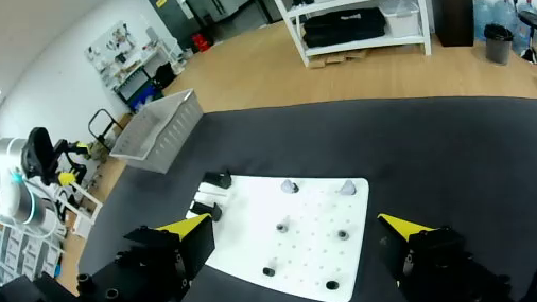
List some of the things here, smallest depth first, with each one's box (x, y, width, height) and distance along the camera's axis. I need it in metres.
1. black plastic part: [190, 201, 32, 20]; 0.322 m
2. black plastic part: [202, 170, 29, 20]; 0.342 m
3. white plastic basket: [110, 89, 93, 85]; 0.656 m
4. white metal shelf: [306, 33, 119, 23]; 1.640 m
5. black bag: [304, 7, 81, 41]; 1.769 m

